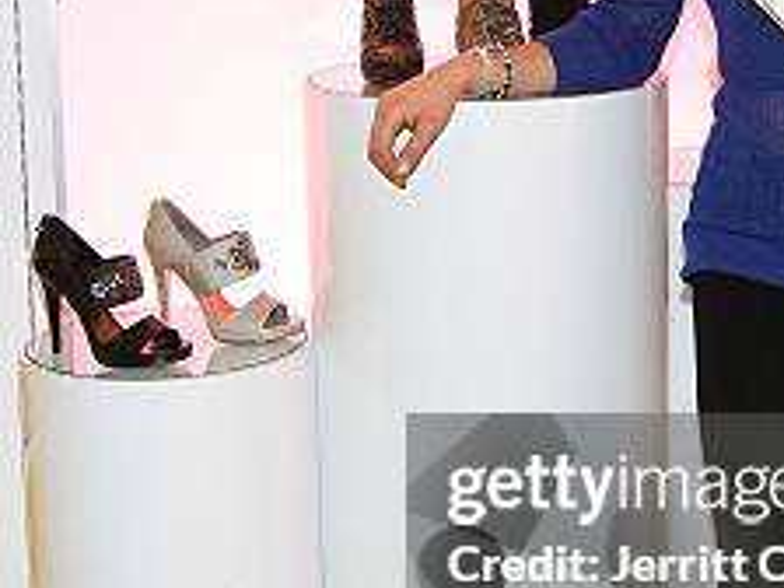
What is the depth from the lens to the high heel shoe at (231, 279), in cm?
258.6
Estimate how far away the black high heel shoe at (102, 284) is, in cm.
250.8
